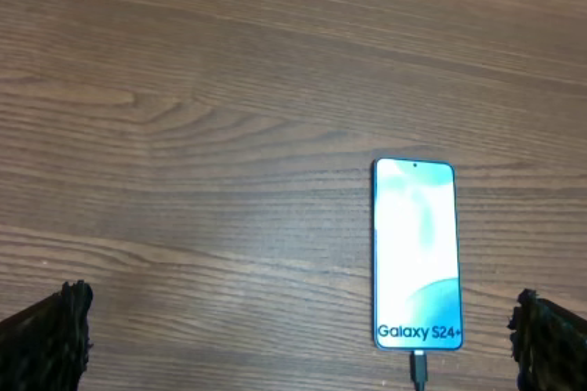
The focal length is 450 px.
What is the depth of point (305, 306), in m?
0.36
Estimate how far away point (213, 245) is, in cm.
35.6
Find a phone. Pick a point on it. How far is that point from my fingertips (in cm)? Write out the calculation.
Where the fingertips would meet: at (302, 317), depth ≈ 9.5 cm
Phone: at (417, 289), depth ≈ 36.8 cm
Forward = object depth - fingertip depth = 36.8 - 9.5 = 27.3 cm
Right of the fingertips ≈ 9.2 cm
Down from the fingertips ≈ 7.4 cm
Straight-line distance = sqrt(forward^2 + right^2 + down^2) = sqrt(27.3^2 + 9.2^2 + 7.4^2) = 29.7 cm
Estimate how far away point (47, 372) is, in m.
0.08
